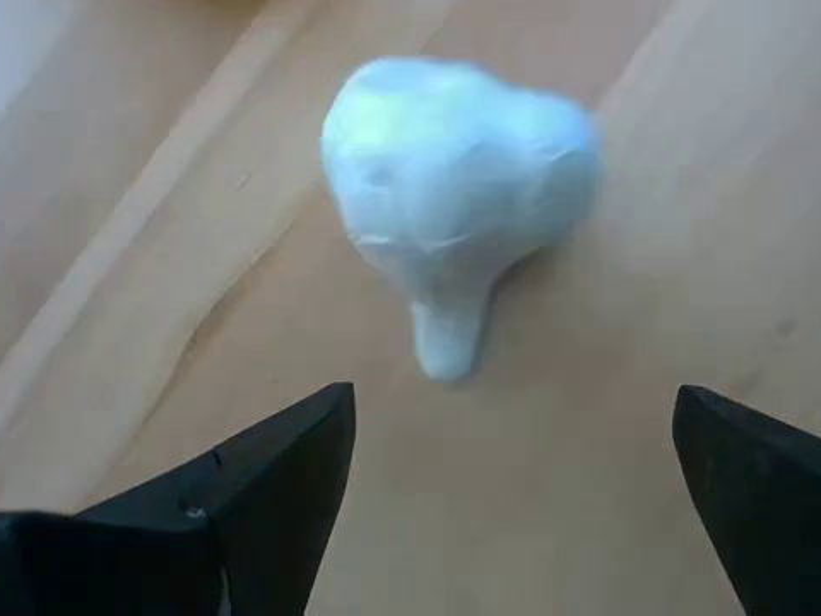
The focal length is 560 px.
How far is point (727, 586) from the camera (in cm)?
13.9
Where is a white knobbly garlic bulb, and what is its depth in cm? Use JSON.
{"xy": [459, 171], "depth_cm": 9.7}
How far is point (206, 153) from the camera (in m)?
0.154
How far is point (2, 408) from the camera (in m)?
0.157
